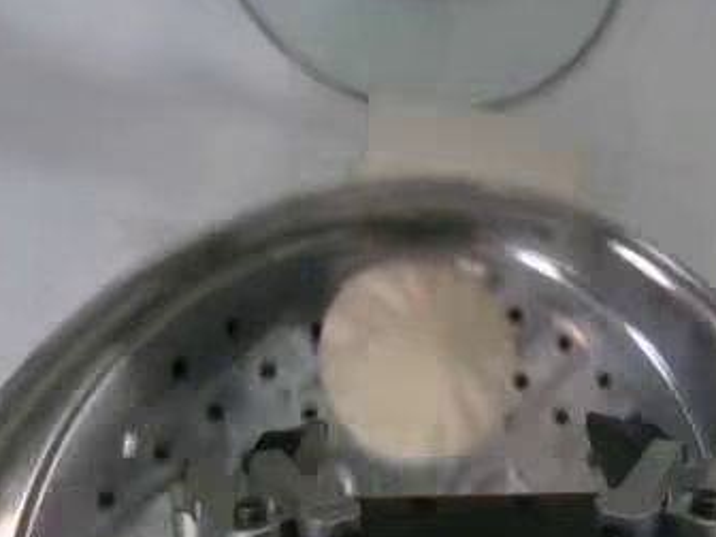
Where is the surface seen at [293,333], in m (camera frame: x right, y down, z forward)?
(-0.025, 0.026, 0.281)

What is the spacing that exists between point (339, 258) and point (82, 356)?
3.98 inches

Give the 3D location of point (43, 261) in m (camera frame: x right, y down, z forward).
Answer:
(-0.179, -0.004, 0.425)

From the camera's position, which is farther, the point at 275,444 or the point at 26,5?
the point at 26,5

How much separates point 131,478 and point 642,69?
0.400 m

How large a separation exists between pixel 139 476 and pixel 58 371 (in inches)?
2.03

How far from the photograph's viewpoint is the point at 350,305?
273 mm

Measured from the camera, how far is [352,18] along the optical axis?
1.486 ft

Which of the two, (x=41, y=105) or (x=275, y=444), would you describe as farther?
(x=41, y=105)

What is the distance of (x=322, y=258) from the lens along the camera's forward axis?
27.1 centimetres

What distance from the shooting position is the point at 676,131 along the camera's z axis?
18.13 inches

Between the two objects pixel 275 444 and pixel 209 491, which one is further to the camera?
pixel 275 444

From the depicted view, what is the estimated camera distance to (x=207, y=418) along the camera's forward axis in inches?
11.18

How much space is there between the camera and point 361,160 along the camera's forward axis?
0.444m

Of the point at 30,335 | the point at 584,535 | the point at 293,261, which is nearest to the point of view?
the point at 584,535

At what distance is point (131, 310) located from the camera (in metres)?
0.275

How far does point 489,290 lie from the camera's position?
9.55 inches

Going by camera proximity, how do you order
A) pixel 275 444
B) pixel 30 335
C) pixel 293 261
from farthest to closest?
pixel 30 335 > pixel 293 261 > pixel 275 444

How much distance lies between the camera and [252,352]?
28.3 centimetres

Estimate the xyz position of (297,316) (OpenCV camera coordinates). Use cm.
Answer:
(-2.3, 1.9, 28.0)

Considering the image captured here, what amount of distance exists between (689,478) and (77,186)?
1.232 feet

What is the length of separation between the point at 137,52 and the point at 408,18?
168 mm

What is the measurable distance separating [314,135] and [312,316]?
7.62 inches
